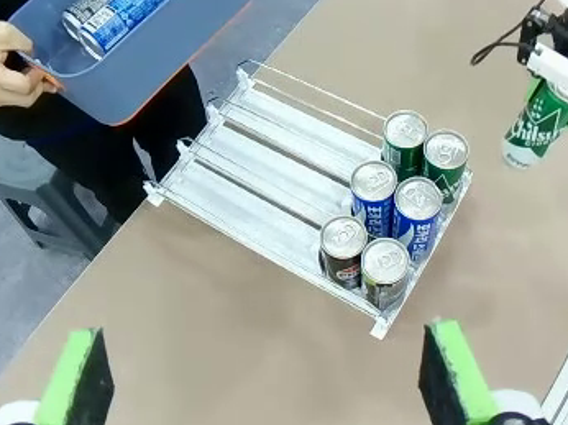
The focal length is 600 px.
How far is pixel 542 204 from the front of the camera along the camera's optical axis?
752 mm

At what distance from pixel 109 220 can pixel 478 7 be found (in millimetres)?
1279

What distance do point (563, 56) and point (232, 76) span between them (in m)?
1.733

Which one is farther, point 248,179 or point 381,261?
point 248,179

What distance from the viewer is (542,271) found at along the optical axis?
0.714 m

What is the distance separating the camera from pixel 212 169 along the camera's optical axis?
0.837 metres

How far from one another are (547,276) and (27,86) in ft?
2.208

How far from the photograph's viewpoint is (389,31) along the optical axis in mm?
903

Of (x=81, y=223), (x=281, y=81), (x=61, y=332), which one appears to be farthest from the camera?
(x=81, y=223)

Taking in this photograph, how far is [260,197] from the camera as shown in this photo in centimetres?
81.0

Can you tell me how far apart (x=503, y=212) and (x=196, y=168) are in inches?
17.06

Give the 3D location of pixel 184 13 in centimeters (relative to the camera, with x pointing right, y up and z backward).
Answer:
(-11.2, 22.4, -63.4)

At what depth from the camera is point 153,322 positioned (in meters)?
0.754

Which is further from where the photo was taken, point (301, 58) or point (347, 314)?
point (301, 58)

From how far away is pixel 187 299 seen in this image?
76.3 centimetres

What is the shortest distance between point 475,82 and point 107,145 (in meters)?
0.642

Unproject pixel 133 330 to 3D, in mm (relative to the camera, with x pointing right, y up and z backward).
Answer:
(-196, -158, -752)

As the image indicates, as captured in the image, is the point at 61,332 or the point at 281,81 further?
the point at 281,81

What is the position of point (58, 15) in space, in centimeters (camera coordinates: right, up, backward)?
(-28.0, 24.0, -66.4)

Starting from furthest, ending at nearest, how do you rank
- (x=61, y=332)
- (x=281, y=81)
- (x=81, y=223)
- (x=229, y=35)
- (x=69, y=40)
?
1. (x=229, y=35)
2. (x=81, y=223)
3. (x=281, y=81)
4. (x=61, y=332)
5. (x=69, y=40)

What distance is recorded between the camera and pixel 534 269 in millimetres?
717

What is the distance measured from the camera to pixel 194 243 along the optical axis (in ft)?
2.607

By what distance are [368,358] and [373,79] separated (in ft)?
1.361
